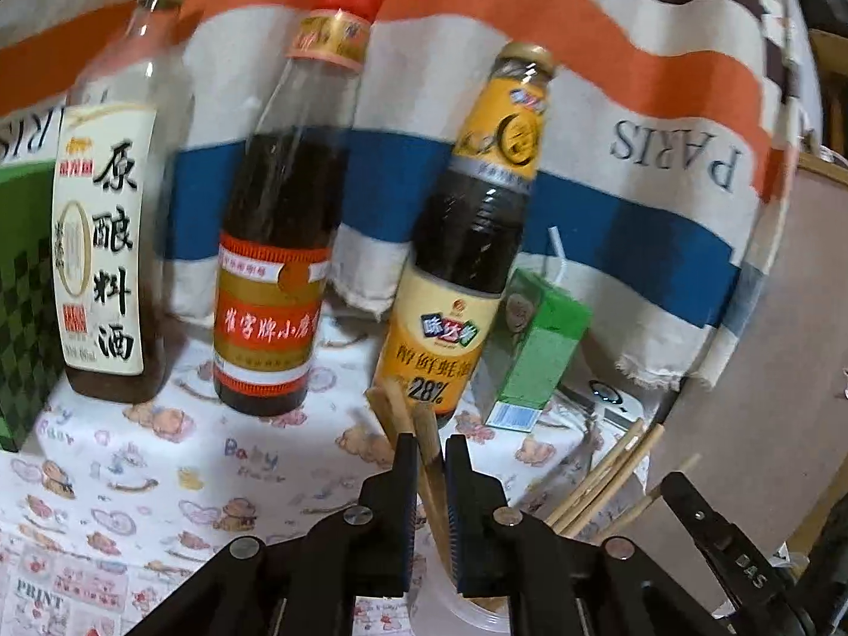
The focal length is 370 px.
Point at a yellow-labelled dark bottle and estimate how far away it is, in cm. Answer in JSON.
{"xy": [466, 235], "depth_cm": 18.4}
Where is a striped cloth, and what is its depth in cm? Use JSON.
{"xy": [672, 132], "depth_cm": 19.0}
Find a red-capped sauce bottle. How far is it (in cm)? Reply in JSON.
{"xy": [284, 210], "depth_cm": 15.5}
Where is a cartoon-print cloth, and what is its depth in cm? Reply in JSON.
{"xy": [131, 488], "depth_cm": 15.5}
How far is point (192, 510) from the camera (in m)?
0.179
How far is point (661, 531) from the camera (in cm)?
30.9
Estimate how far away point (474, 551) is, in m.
0.073
